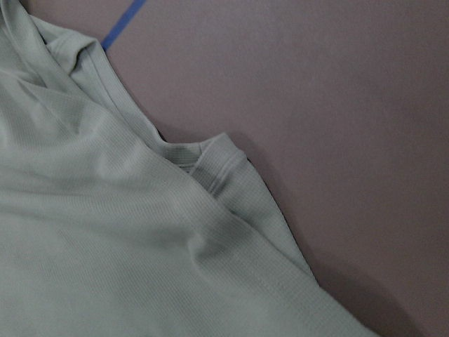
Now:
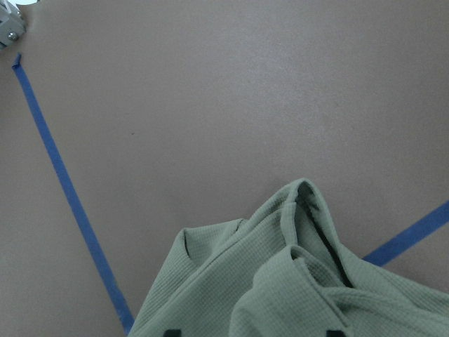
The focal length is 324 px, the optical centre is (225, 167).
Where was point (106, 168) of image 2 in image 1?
out of view
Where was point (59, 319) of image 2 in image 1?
out of view
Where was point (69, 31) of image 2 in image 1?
out of view
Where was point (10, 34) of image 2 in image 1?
out of view
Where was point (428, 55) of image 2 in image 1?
out of view
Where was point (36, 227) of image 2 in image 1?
out of view
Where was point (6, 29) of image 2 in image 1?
out of view
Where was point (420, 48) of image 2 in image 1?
out of view
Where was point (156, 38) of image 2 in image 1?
out of view
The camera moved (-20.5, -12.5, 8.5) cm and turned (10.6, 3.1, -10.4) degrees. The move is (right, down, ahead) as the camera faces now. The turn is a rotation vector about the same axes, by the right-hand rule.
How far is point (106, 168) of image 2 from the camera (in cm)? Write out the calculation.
In image 1: out of view, so can't triangulate
Estimated depth ≈ 28.0 cm
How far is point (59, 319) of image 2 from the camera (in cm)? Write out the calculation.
In image 1: out of view, so can't triangulate
Estimated depth ≈ 24.8 cm
